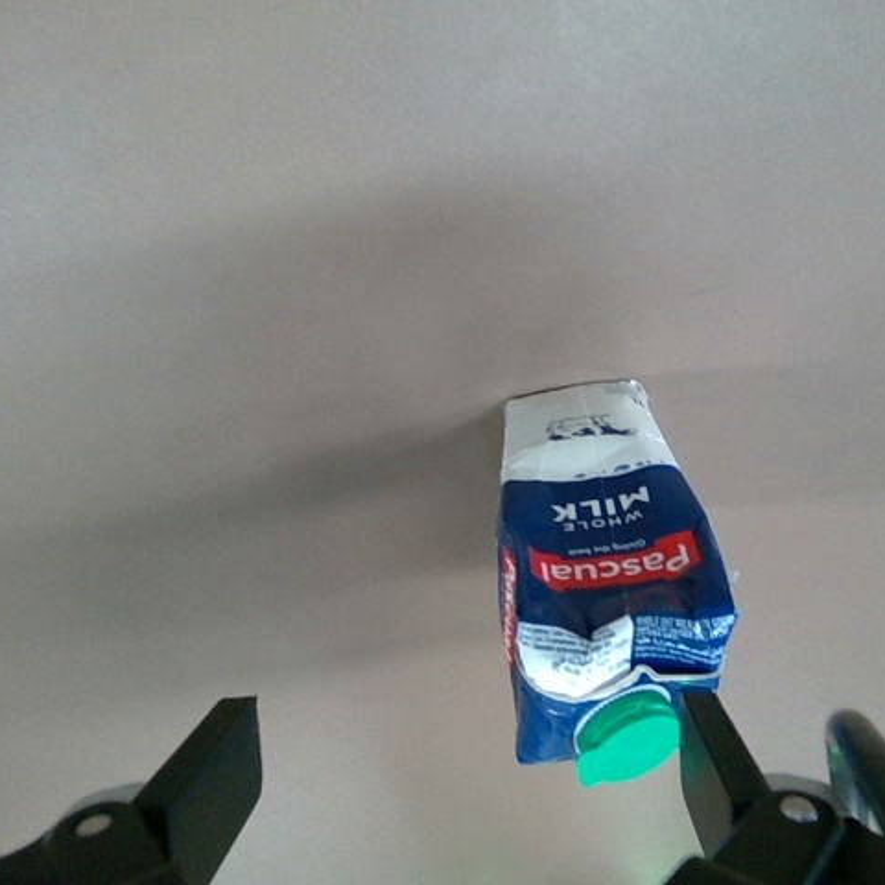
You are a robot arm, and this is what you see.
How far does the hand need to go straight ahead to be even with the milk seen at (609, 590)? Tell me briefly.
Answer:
Close to 5.3 centimetres.
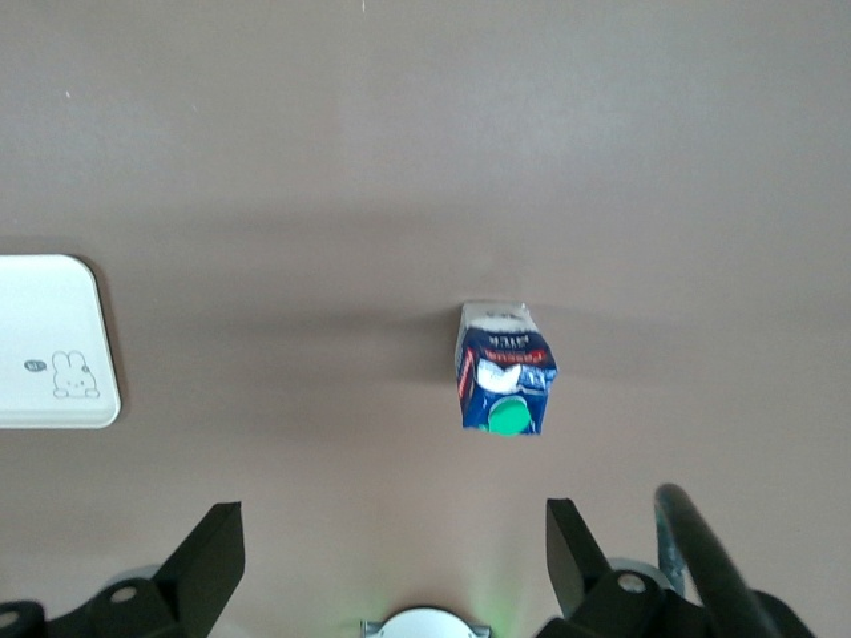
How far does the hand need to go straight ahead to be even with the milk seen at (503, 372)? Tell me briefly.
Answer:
Close to 23.9 centimetres.
